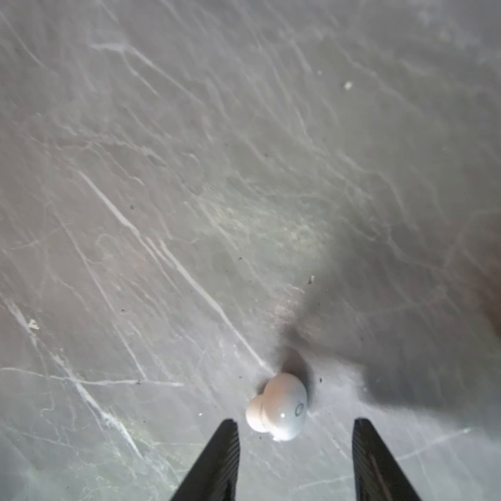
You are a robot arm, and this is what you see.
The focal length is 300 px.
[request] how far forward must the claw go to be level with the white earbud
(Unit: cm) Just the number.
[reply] 0.8
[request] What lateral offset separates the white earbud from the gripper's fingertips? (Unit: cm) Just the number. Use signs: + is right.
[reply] -0.5
